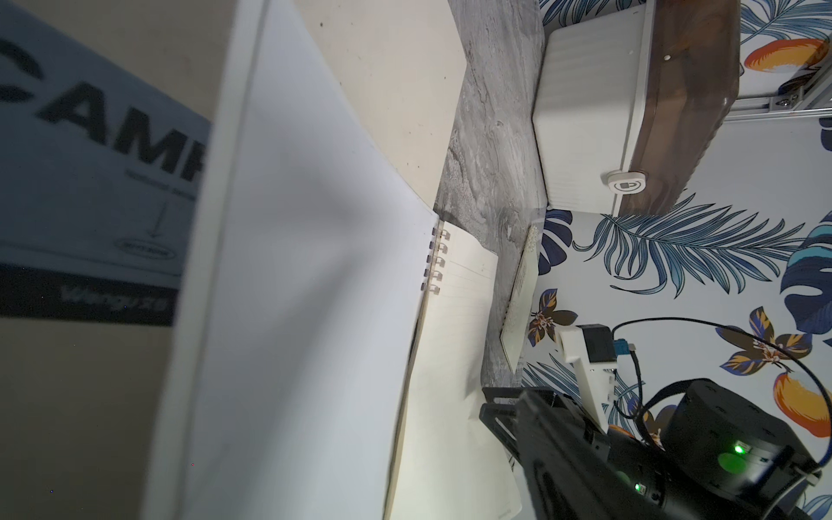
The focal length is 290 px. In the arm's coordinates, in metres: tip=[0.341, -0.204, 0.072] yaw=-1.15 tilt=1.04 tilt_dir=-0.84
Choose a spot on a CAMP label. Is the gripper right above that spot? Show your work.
CAMP label: at (90, 157)
Spot straight below the gripper: (298, 357)
Error right in the picture ≈ -0.051 m
Error up in the picture ≈ 0.075 m
Picture right, in the arm's axes = (cos(yaw), sin(yaw)) = (cos(-1.15), sin(-1.15)) = (0.408, -0.913)
Picture up, in the arm's axes = (-sin(yaw), cos(yaw)) = (0.913, 0.408)
Move = error right · picture right + error up · picture up = -0.051 · (0.408, -0.913) + 0.075 · (0.913, 0.408) = (0.048, 0.077) m
New position = tip + move = (0.341, -0.204) + (0.048, 0.077) = (0.389, -0.127) m
Length of the move = √(0.048² + 0.077²) = 0.091 m
Lined up (within 0.02 m)? 0.091 ≥ 0.02, so no
